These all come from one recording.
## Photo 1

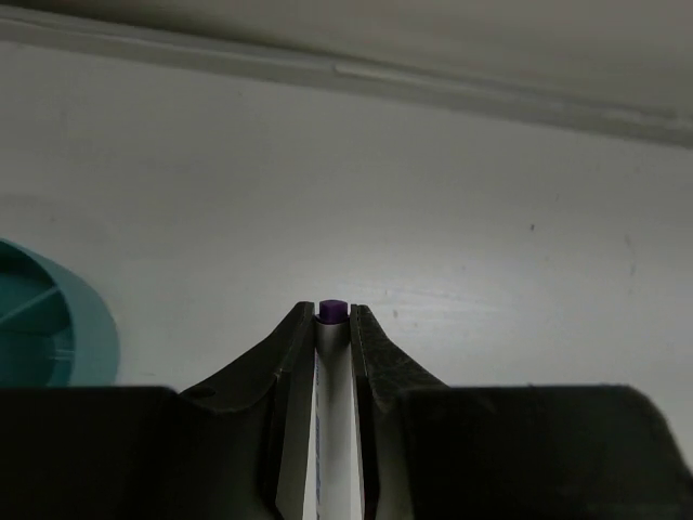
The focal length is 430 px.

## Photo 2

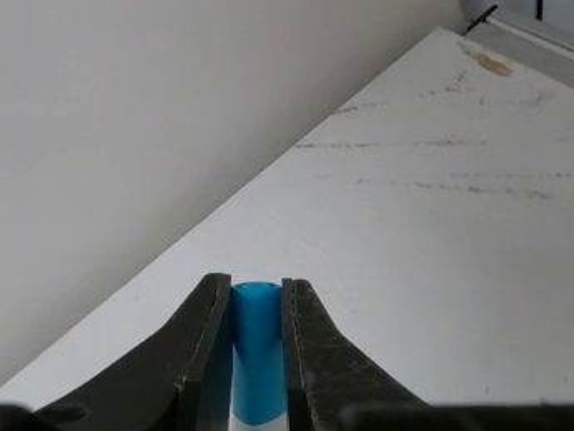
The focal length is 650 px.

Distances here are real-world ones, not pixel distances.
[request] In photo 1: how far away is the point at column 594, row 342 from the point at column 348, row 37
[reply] 37.9 cm
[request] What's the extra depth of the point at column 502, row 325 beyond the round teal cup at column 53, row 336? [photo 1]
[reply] 9.8 cm
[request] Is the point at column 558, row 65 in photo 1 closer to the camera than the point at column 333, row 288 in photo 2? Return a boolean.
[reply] false
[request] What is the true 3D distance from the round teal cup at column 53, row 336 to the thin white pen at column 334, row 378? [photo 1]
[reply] 24.7 cm
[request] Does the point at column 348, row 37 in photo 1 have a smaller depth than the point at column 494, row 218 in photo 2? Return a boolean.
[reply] false
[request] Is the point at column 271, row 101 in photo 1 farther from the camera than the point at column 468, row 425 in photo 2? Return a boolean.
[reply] true
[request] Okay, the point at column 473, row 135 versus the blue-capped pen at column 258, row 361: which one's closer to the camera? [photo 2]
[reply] the blue-capped pen at column 258, row 361
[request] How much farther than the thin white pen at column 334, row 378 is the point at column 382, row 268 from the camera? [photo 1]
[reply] 23.6 cm
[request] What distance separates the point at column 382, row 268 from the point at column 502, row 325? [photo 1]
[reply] 12.3 cm
